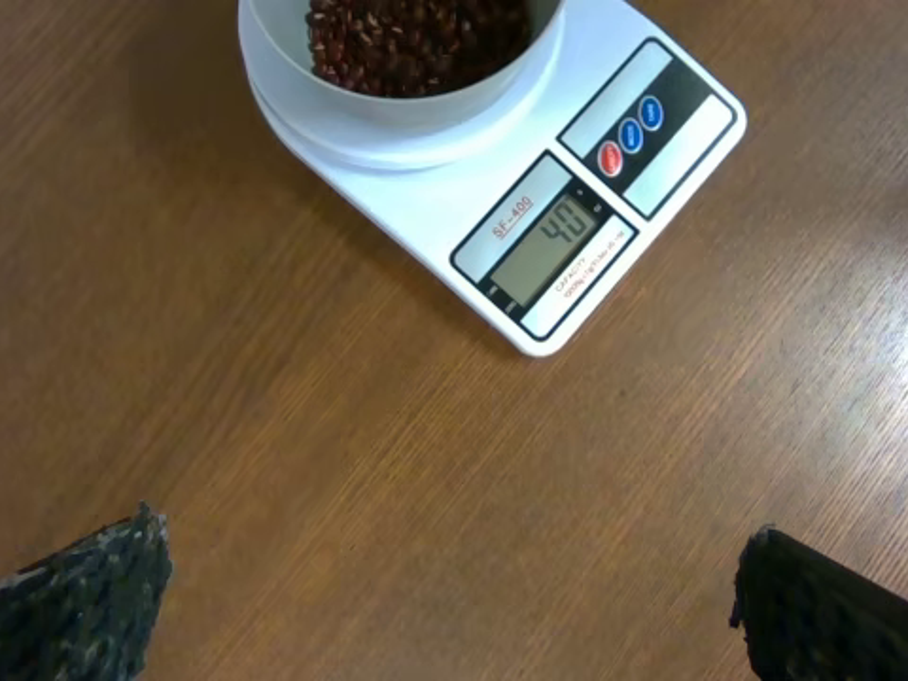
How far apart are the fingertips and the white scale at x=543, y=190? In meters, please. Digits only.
0.209
